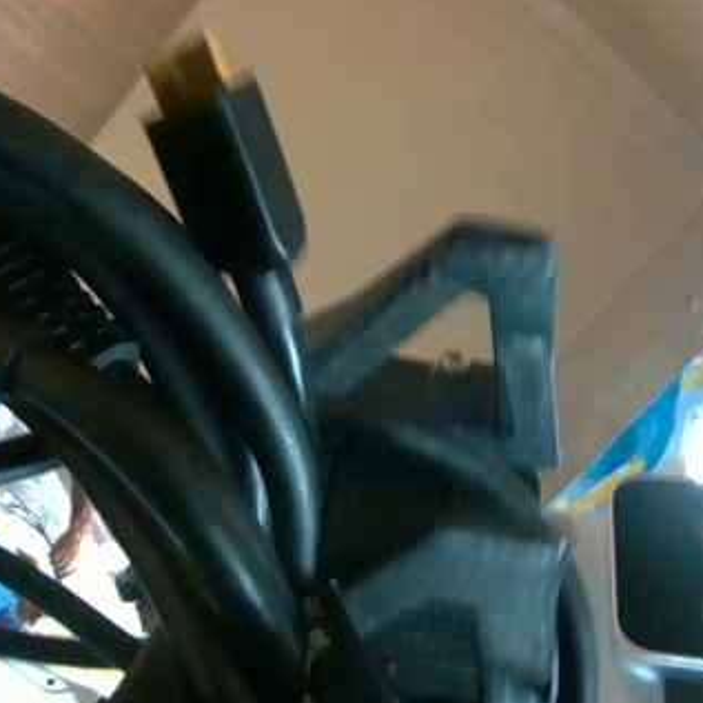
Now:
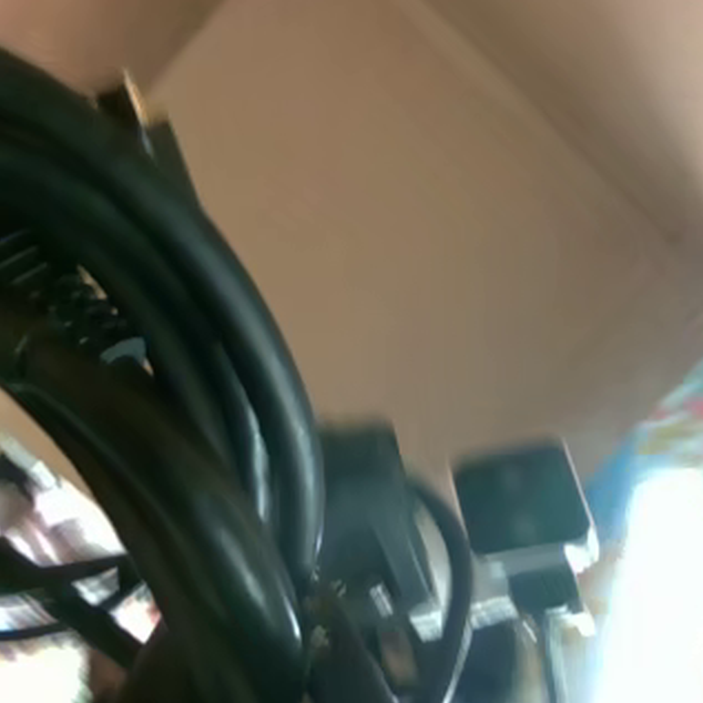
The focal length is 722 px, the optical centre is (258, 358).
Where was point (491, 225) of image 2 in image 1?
[539, 152]
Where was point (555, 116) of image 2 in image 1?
[609, 32]
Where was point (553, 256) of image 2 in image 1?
[605, 183]
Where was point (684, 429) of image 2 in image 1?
out of view
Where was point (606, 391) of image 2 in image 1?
[661, 323]
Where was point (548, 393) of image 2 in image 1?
[600, 327]
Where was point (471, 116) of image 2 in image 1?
[518, 36]
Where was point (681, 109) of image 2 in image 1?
out of view
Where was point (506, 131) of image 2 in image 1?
[556, 51]
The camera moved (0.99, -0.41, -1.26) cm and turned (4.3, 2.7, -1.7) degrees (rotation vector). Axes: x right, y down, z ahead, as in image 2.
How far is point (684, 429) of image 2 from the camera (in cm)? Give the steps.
Same point in image 1: out of view, so can't triangulate
Estimated depth ~ 271.4 cm
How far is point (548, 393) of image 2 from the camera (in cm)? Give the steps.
Same point in image 1: (600, 327)
Lens distortion: small
With the camera's turn undone = (600, 327) rotated by (-4.3, -2.7, 1.7) degrees = (559, 391)
Disparity in x = 559 - 548 = 11 px
Pixels from centre = 559 - 258 = 301 px
Depth = (focal length * move right - pixels from centre * move ahead) / disparity = (722 * 0.99 - 301 * (-1.26)) / 11 = (714.78 - (-379.26)) / 11 = 1094.04 / 11 = 99.5 cm
